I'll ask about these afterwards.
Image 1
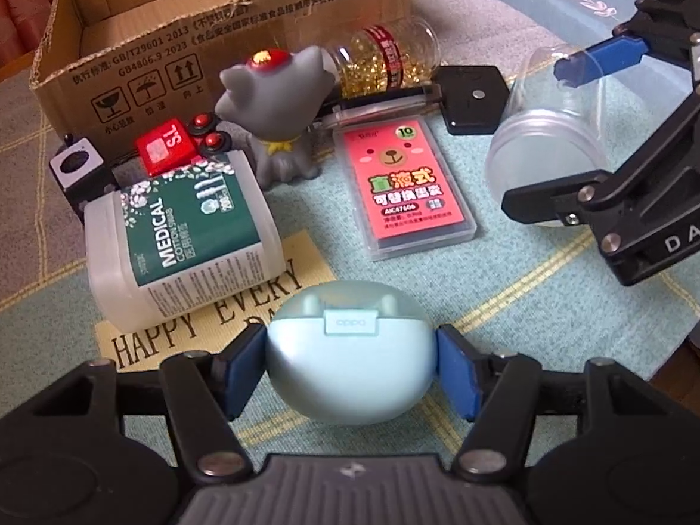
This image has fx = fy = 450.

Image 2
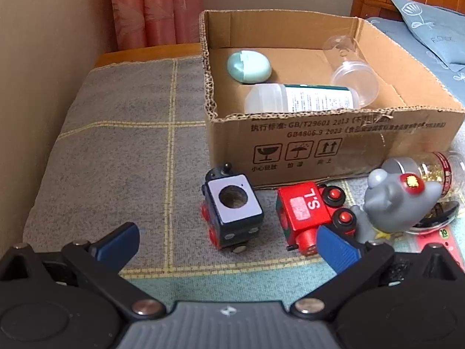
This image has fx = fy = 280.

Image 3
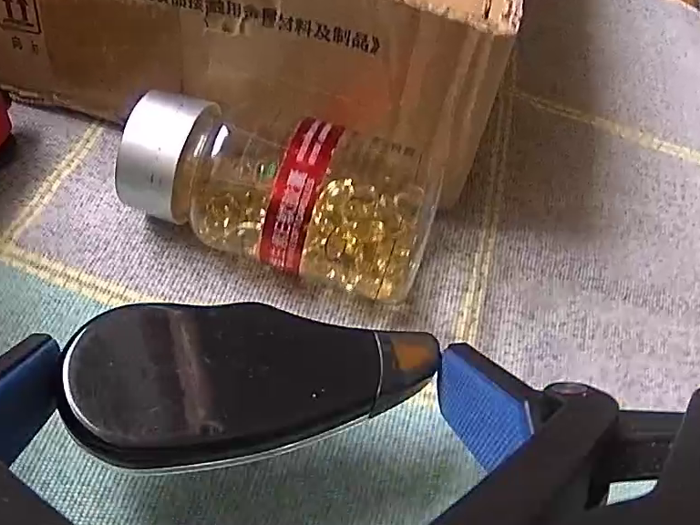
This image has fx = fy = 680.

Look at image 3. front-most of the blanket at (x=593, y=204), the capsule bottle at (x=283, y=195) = capsule bottle
